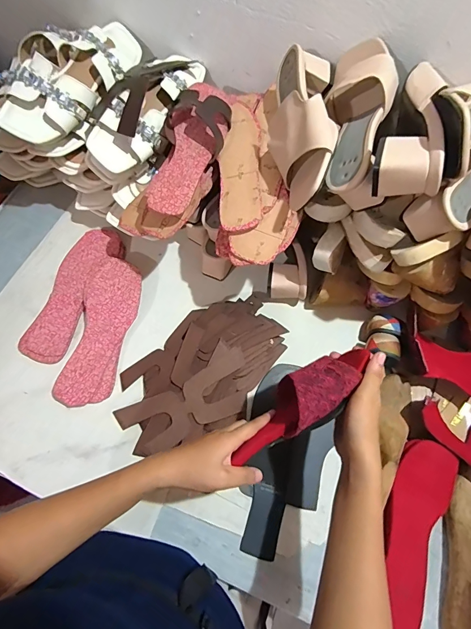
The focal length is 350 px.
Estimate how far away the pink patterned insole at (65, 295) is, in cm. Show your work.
Edge pixels: (112, 229), (31, 359)
True size ≈ 25.9 cm
Size in pixels = √((112 − 31)² + (359 − 229)²) = 153 px
Depth = focal length × true size / size in pixels = 350 × 25.9 / 153 = 59.2 cm
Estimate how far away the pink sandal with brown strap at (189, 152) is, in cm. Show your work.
Edge pixels: (212, 86), (168, 216)
True size ≈ 19.5 cm
Size in pixels = √((212 − 168)² + (216 − 86)²) = 137 px
Depth = focal length × true size / size in pixels = 350 × 19.5 / 137 = 49.8 cm
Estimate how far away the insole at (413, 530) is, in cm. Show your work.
Edge pixels: (439, 444), (394, 628)
True size ≈ 25.3 cm
Size in pixels = √((439 − 394)² + (628 − 444)²) = 189 px
Depth = focal length × true size / size in pixels = 350 × 25.3 / 189 = 46.9 cm
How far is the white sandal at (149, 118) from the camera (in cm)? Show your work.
Edge pixels: (179, 55), (97, 176)
True size ≈ 22.5 cm
Size in pixels = √((179 − 97)² + (176 − 55)²) = 146 px
Depth = focal length × true size / size in pixels = 350 × 22.5 / 146 = 53.9 cm
